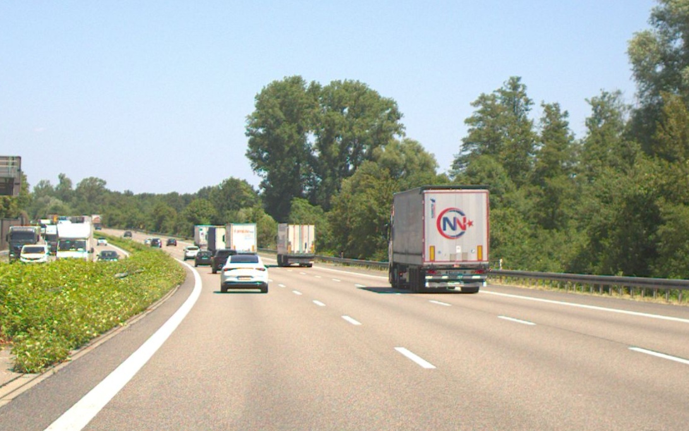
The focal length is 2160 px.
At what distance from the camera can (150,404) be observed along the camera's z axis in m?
21.5

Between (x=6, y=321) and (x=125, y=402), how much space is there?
12.1m

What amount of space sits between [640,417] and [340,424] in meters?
3.00

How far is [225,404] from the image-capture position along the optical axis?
21.3 metres

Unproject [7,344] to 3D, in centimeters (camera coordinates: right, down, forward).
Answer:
(-513, 194, 3277)

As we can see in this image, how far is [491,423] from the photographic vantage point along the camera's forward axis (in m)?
19.5

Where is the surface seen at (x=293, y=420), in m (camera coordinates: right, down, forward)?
(-0.46, 1.84, 19.54)

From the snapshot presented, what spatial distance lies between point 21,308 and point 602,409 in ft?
47.9

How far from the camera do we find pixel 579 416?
66.1 feet

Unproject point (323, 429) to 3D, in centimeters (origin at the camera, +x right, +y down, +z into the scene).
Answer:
(-19, 184, 1866)

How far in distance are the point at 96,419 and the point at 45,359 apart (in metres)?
7.84

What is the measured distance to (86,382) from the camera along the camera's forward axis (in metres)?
25.0

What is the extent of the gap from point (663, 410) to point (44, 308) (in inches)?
598

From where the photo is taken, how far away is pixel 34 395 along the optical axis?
22.9 meters

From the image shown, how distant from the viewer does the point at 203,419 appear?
19.6 m

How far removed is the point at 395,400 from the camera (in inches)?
869

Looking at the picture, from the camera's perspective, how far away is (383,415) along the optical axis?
65.6ft

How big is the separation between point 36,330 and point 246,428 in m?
15.4
